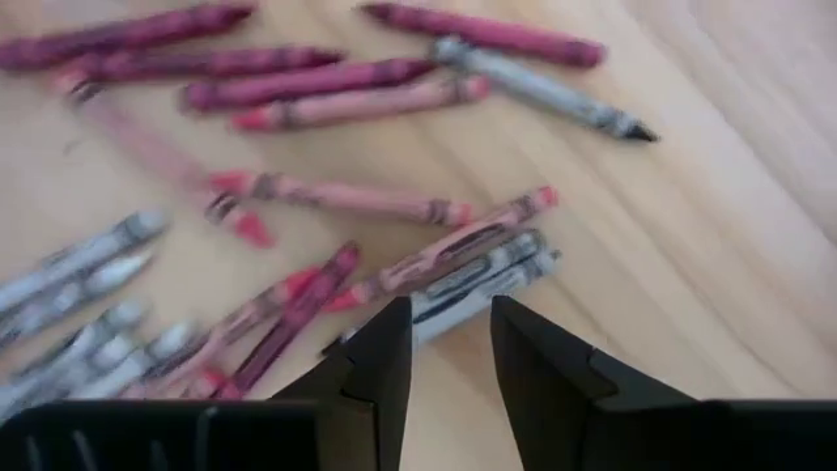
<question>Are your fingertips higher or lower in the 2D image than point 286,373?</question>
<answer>Higher</answer>
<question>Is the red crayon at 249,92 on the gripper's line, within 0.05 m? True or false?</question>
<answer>False</answer>
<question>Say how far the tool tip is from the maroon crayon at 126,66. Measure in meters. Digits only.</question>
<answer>0.141</answer>
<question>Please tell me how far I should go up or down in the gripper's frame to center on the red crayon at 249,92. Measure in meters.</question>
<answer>up by 0.051</answer>
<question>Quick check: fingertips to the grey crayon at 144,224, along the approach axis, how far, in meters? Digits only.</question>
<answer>0.041</answer>
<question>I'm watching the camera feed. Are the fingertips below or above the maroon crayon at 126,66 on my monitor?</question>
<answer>Below</answer>
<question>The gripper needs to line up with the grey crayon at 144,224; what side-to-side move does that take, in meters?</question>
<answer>left by 0.105</answer>
